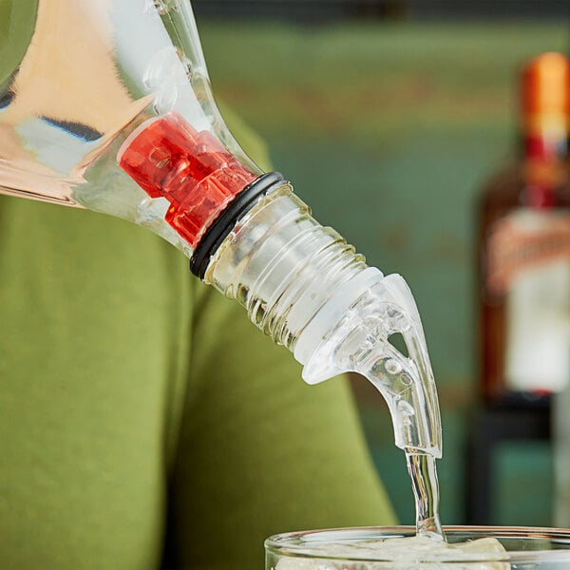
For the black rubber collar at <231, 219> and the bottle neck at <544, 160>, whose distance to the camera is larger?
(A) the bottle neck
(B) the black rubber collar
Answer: (A) the bottle neck
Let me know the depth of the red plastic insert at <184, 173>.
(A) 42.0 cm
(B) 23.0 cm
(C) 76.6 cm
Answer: (A) 42.0 cm
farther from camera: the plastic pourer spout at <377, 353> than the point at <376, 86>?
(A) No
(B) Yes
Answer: (A) No
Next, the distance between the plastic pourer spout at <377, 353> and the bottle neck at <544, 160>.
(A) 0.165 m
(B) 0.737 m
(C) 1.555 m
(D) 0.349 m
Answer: (B) 0.737 m
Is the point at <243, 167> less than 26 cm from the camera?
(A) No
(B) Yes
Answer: (A) No
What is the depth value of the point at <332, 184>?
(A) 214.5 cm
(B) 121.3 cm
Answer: (B) 121.3 cm
